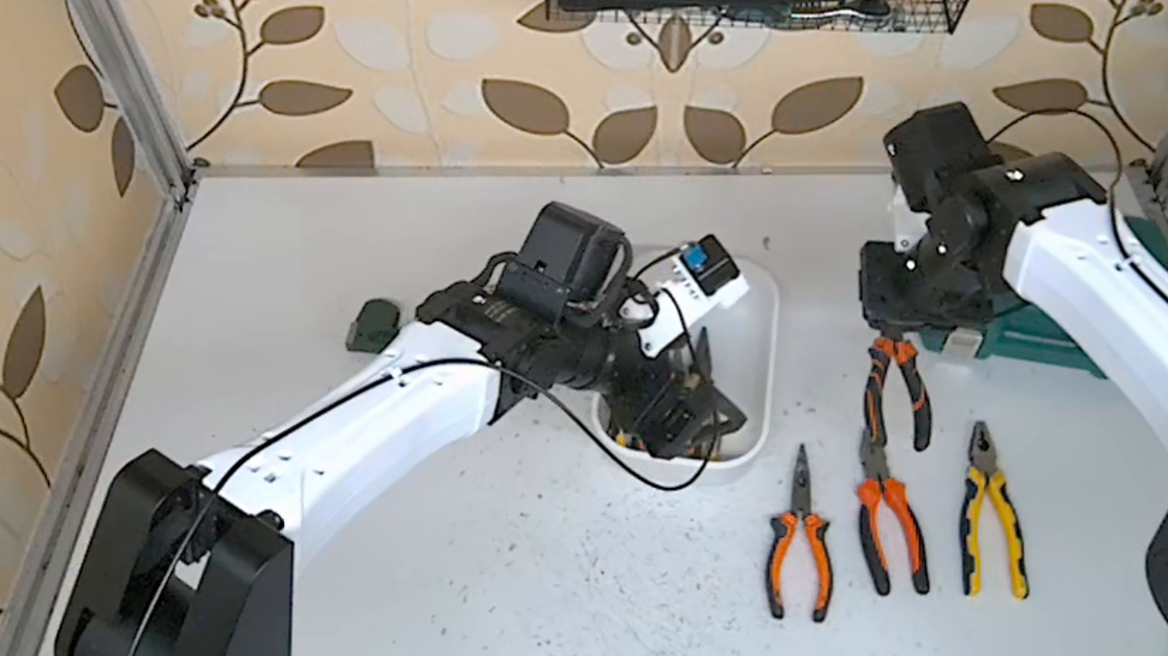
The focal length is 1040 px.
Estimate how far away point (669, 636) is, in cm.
88.6
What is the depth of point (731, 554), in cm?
93.5
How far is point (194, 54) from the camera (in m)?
1.137
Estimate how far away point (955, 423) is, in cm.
101.9
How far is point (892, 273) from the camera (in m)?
0.822
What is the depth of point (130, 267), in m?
1.198
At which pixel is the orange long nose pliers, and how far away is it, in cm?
(785, 523), 93.7 cm
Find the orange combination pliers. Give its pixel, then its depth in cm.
(877, 485), 96.2 cm
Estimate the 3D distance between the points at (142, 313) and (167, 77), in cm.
26.6
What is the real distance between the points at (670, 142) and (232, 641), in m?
0.880
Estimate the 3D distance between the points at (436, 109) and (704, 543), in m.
0.578
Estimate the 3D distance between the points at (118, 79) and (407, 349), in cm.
73.4
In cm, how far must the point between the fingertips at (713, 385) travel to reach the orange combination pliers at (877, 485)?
23.0
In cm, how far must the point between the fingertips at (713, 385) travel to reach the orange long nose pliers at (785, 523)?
18.3
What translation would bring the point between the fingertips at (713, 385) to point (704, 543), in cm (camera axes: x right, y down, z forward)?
0.3, 15.4, 10.4
